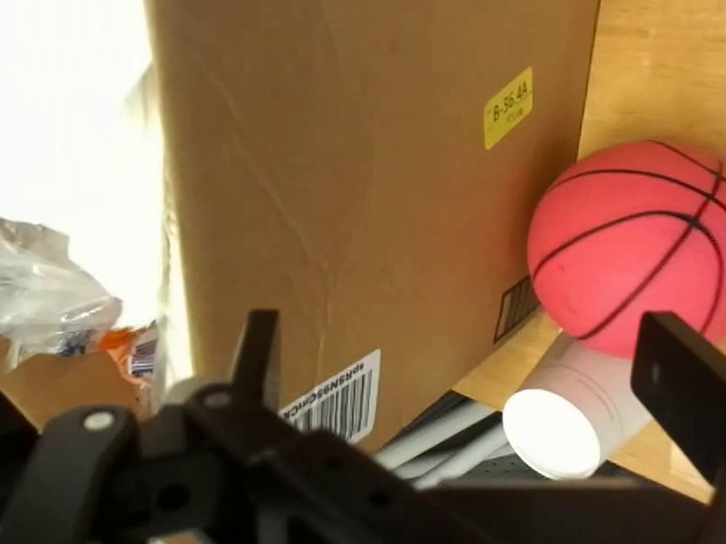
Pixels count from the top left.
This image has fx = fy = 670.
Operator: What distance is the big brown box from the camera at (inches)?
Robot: 10.1
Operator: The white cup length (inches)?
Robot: 3.4
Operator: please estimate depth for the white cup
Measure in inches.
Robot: 14.5
